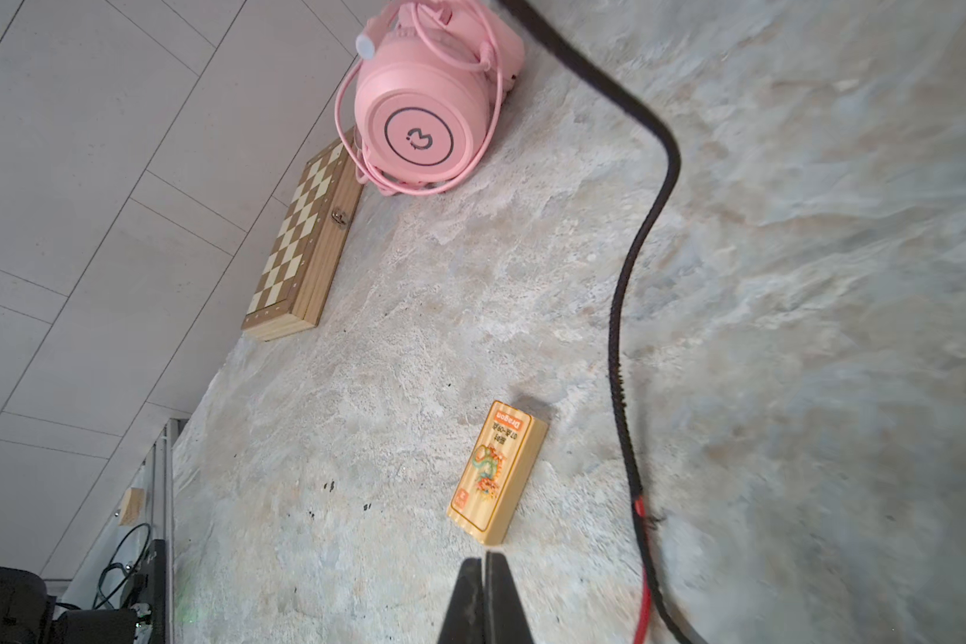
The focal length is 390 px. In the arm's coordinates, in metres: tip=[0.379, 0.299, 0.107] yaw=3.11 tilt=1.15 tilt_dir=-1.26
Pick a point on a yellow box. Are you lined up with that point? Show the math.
Yellow box: pixel (497, 472)
Where the gripper would land if lowered straight down: (610, 595)
Gap right in the picture: about -0.041 m
Gap up in the picture: about 0.048 m
Picture right, in the arm's axes = (cos(yaw), sin(yaw)) = (cos(3.11), sin(3.11)) = (-1.000, 0.032)
Picture up, in the arm's axes = (-sin(yaw), cos(yaw)) = (-0.032, -1.000)
Move = gap right * picture right + gap up * picture up = -0.041 * (-1.000, 0.032) + 0.048 * (-0.032, -1.000) = (0.039, -0.049) m
Goal = tip + move = (0.379, 0.299) + (0.039, -0.049) = (0.418, 0.250) m
Distance to move = sqrt(0.039^2 + (-0.049)^2) = 0.063 m
Lined up (within 0.02 m)? 0.063 >= 0.02, so no
